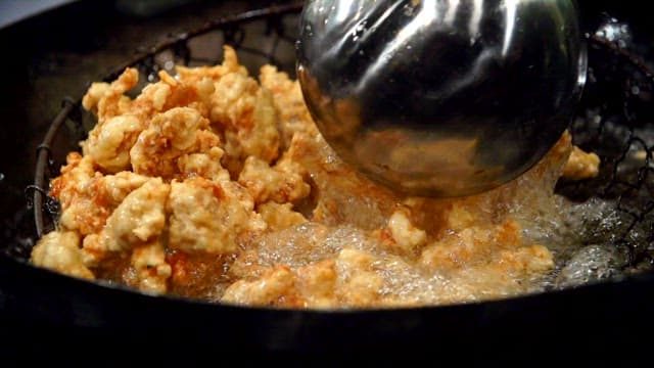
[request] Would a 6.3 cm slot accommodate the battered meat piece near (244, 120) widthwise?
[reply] yes
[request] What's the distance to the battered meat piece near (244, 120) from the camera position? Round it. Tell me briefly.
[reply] Roughly 70 cm from the viewpoint.
